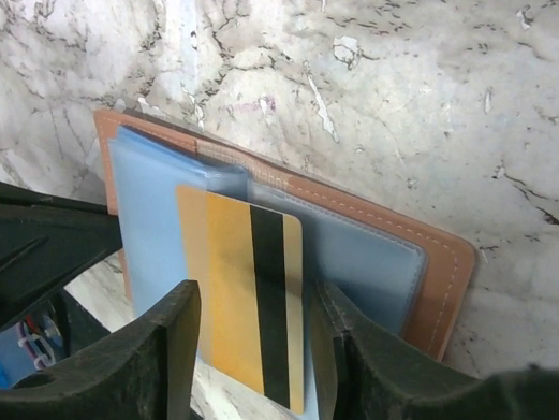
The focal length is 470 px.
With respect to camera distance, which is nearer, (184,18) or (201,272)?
(184,18)

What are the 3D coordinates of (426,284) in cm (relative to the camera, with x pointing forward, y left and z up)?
(12.7, -4.0, -2.0)

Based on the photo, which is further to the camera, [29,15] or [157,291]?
[29,15]

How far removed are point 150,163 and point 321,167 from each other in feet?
0.23

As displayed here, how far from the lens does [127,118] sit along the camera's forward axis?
197mm

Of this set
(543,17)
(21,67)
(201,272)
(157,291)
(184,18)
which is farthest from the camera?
(21,67)

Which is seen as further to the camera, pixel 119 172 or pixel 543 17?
pixel 119 172

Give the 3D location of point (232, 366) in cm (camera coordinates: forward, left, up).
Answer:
(19.1, 2.0, -6.5)

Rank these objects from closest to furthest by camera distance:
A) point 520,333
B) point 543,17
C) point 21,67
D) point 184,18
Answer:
point 543,17 → point 520,333 → point 184,18 → point 21,67

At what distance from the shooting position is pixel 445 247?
0.12 metres

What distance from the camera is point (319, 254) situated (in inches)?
5.82

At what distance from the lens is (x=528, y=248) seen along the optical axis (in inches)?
4.18

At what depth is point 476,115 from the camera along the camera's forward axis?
104mm

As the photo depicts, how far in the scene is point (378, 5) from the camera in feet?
0.36

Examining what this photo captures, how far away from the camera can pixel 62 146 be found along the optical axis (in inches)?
10.26

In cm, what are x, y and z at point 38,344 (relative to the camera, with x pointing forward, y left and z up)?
(48.6, 25.8, -14.3)

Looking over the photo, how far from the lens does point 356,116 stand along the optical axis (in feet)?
0.41

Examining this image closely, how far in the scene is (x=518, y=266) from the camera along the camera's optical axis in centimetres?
10.9

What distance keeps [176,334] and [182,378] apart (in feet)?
0.05

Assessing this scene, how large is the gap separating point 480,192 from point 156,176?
11.4 centimetres

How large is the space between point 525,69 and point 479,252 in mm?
44
